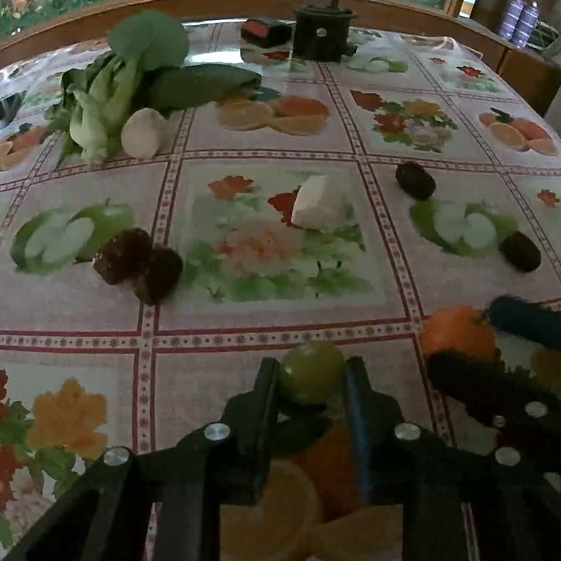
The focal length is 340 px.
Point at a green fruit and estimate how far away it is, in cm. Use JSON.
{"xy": [310, 376], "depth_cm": 11.1}
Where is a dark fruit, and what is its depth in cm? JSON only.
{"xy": [413, 179], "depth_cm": 18.9}
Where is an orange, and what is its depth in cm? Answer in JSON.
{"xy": [265, 538], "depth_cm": 9.4}
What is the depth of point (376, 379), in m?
0.134
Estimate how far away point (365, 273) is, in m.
0.161
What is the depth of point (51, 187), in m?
0.167
